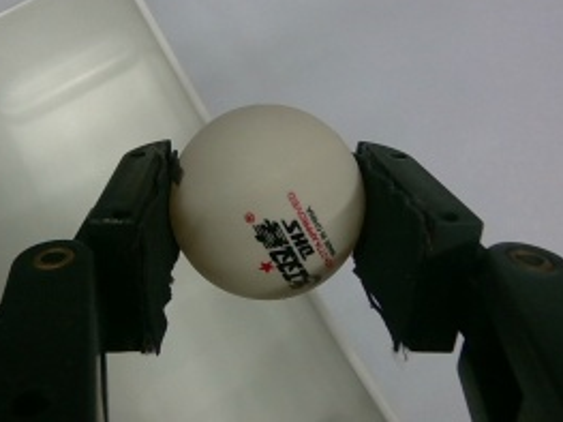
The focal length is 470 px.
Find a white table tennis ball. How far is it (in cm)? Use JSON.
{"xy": [266, 193], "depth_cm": 8.5}
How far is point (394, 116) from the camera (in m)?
0.25
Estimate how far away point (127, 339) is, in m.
0.08
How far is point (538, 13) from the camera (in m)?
0.26
